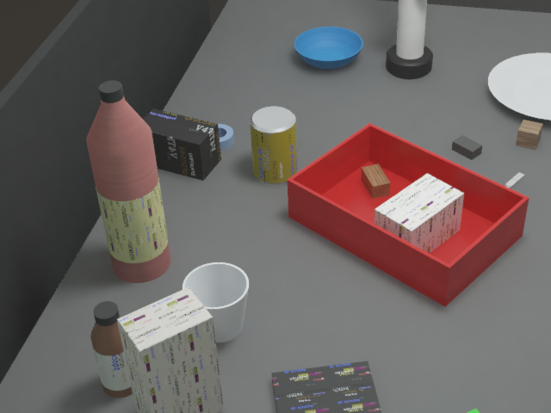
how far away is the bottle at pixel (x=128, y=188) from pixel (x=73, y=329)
About 0.22 metres.
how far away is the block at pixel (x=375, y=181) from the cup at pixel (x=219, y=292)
About 0.34 metres.
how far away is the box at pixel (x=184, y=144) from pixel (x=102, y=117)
About 0.31 metres.
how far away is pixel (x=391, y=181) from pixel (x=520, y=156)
About 0.23 metres.
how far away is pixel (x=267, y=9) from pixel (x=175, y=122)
About 0.56 metres.
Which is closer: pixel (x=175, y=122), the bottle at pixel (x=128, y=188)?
The nearer one is the bottle at pixel (x=128, y=188).
